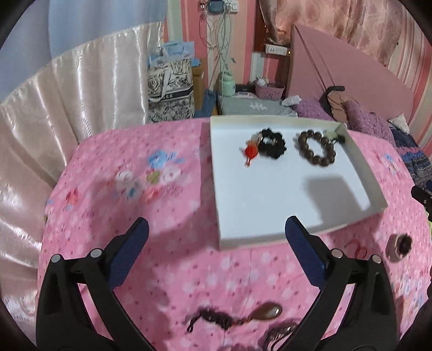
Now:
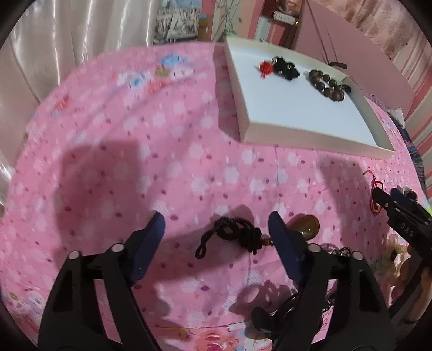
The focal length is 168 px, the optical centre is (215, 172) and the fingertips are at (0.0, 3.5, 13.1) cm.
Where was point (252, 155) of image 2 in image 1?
[229, 261]
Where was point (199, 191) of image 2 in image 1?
[189, 291]
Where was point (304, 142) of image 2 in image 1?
[278, 241]
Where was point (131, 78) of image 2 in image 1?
[127, 184]
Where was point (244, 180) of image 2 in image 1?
[222, 282]
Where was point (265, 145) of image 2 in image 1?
[241, 250]
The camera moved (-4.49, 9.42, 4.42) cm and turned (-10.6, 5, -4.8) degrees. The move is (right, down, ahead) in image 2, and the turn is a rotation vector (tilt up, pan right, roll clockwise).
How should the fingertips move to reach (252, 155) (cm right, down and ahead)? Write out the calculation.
In image 1: (229, 261)
Lens distortion: too large to triangulate
Depth by eye ≈ 16.5 cm
Right of the camera = (x − centre x) × depth ÷ focal length = (252 − 215) × 16.5 ÷ 168 = 3.6 cm
Down from the camera = (y − centre y) × depth ÷ focal length = (155 − 172) × 16.5 ÷ 168 = -1.7 cm
From the fingertips = (right, down, depth) − fingertips = (3.6, -1.7, 16.5) − (0.0, 3.5, 13.1) = (3.6, -5.2, 3.4) cm
Between the fingers? no
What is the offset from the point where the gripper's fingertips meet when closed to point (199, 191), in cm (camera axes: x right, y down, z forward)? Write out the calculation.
In image 1: (189, 291)
Lens distortion: too large to triangulate
Depth by eye ≈ 14.0 cm
Right of the camera = (x − centre x) × depth ÷ focal length = (199 − 215) × 14.0 ÷ 168 = -1.3 cm
Down from the camera = (y − centre y) × depth ÷ focal length = (191 − 172) × 14.0 ÷ 168 = 1.6 cm
From the fingertips = (right, down, depth) − fingertips = (-1.3, 1.6, 14.0) − (0.0, 3.5, 13.1) = (-1.3, -1.9, 0.9) cm
Between the fingers? maybe
